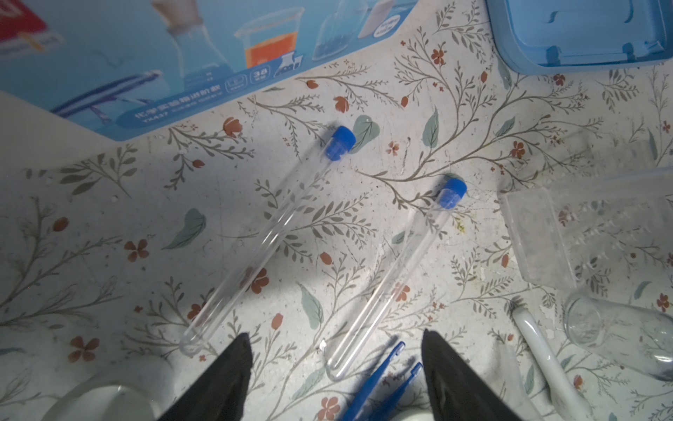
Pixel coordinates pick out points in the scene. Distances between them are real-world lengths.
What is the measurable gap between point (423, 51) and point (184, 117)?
7.21 inches

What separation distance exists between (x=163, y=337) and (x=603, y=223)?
1.262 feet

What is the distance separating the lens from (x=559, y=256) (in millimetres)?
175

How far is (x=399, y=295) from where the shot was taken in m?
0.165

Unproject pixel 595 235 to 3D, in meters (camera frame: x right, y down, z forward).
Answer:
(0.254, 0.023, 0.232)

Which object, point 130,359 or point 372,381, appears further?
point 372,381

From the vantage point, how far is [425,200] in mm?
187

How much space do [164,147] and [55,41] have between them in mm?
85

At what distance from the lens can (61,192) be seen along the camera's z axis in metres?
0.129

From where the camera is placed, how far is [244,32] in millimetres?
93

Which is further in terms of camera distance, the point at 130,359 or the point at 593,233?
the point at 593,233

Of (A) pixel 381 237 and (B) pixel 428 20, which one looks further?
(B) pixel 428 20

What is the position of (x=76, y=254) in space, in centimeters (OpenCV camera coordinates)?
(-14.3, 2.2, 13.0)

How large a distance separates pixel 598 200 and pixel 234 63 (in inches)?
13.21

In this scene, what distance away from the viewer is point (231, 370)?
76 mm

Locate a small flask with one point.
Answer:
(619,328)

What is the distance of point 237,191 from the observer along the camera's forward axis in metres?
0.152

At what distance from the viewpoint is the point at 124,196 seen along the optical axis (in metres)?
0.137

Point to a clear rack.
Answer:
(583, 225)
